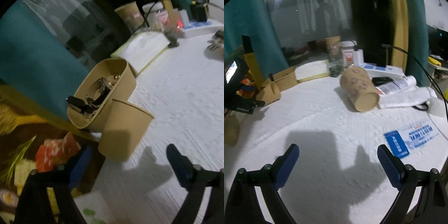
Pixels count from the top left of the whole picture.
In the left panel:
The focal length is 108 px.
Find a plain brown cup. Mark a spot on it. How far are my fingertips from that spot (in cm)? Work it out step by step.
Where the fingertips would meet: at (128, 144), depth ≈ 13.1 cm
Plain brown cup: at (124, 129), depth ≈ 14.8 cm
Ahead = object depth - fingertip depth = 14.8 - 13.1 = 1.7 cm
Right of the fingertips ≈ -0.5 cm
Down from the fingertips ≈ -1.6 cm
Distance = √(ahead² + right² + down²) = √(1.7² + (-0.5)² + (-1.6)²) = 2.4 cm
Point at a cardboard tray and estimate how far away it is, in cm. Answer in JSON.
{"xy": [121, 87], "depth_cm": 19.9}
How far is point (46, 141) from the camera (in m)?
0.108
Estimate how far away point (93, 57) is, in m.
0.619
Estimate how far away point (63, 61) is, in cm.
18.2
